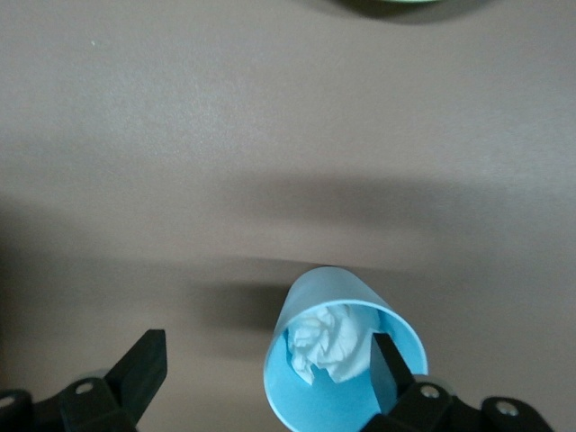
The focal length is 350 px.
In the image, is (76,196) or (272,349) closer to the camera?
(272,349)

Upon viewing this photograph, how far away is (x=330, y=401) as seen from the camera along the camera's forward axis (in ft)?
0.619

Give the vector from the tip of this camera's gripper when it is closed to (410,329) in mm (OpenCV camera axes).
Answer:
(67, -10, 0)

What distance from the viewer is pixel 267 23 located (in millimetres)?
211

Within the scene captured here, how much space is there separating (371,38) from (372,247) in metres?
0.133

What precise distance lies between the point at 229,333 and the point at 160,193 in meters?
0.108

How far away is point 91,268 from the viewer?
0.237 metres

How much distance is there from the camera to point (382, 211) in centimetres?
23.3

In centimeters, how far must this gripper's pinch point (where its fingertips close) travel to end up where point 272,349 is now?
0.7

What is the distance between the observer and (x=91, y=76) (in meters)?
0.215

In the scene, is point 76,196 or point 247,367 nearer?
point 76,196

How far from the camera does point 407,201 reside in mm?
232

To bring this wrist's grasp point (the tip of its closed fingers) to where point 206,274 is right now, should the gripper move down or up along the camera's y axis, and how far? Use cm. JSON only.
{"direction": "up", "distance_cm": 2.5}

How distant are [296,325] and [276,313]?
0.043m

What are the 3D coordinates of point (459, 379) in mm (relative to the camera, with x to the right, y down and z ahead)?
(125, 118, 256)

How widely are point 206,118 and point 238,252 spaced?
0.090 meters

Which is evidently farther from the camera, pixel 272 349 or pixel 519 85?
pixel 519 85

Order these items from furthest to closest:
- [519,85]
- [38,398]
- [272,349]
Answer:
[38,398] → [519,85] → [272,349]

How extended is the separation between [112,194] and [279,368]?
0.501ft

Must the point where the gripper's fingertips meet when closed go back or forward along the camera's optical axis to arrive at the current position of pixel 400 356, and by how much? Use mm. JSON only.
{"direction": "back", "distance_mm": 36}

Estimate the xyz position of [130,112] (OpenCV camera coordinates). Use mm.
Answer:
(-101, -68, 219)

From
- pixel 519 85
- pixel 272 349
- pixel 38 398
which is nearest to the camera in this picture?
pixel 272 349

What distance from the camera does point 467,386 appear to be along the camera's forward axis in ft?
0.845

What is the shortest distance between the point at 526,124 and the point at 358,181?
115 mm

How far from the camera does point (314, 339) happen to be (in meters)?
0.202

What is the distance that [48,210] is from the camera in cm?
23.0

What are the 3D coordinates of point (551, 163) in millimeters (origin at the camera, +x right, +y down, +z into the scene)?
(173, -37, 229)
